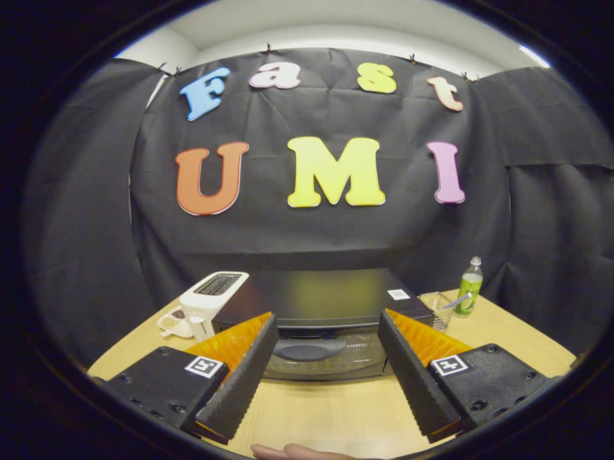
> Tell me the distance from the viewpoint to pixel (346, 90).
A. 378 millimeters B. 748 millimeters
B
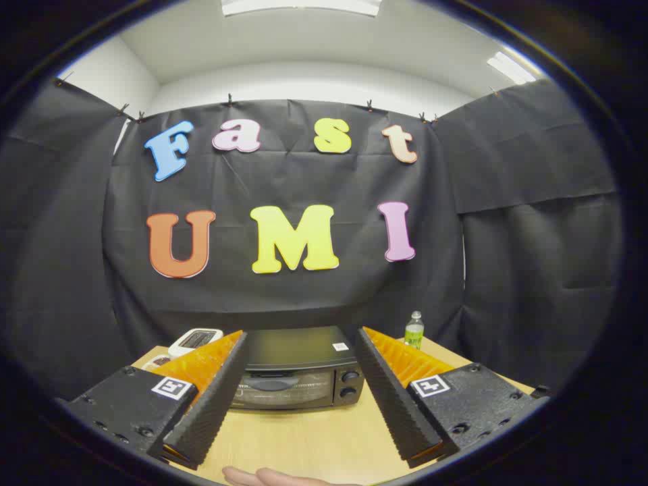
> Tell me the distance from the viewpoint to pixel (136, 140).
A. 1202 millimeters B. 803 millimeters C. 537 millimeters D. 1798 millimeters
B
